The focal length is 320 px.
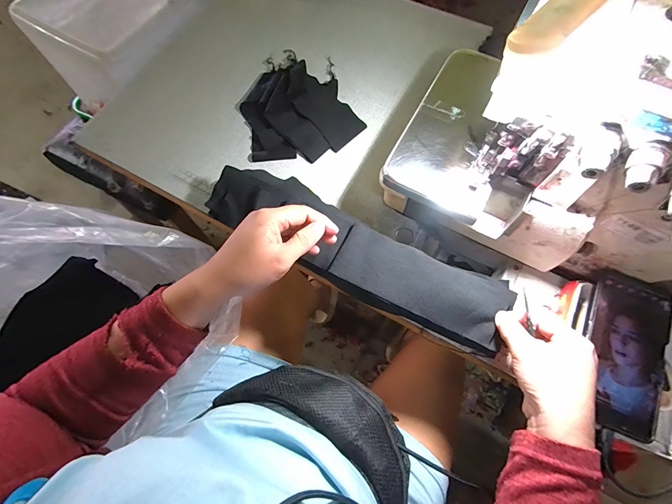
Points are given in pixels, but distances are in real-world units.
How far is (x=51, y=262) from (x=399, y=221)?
0.625m

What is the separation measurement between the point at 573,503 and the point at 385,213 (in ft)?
1.114

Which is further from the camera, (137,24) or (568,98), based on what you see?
(137,24)

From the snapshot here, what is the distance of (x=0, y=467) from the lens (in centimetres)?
20.8

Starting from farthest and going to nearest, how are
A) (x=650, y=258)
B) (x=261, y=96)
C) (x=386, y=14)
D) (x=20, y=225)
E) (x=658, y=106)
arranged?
1. (x=386, y=14)
2. (x=261, y=96)
3. (x=20, y=225)
4. (x=650, y=258)
5. (x=658, y=106)

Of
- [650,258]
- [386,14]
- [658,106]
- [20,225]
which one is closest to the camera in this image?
[658,106]

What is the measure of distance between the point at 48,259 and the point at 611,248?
845 millimetres

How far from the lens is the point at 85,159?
0.779 m

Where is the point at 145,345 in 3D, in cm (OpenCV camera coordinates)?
(-16.5, 8.1, 28.1)

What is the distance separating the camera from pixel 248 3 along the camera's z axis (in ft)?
2.041

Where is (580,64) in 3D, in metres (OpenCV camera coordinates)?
(0.180, -0.138, 0.238)

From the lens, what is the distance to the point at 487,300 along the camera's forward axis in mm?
345

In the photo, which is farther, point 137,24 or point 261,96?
point 137,24

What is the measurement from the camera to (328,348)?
1122 millimetres

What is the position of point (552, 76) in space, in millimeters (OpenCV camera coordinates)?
(166, -135, 249)

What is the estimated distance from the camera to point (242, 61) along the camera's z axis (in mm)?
564

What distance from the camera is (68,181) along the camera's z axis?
4.987 feet

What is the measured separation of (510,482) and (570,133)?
0.293 metres

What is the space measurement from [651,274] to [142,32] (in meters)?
0.850

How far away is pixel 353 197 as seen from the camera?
0.464 meters

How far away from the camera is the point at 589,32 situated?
22.7cm

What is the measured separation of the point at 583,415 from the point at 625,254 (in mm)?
192

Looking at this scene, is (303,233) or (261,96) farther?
(261,96)
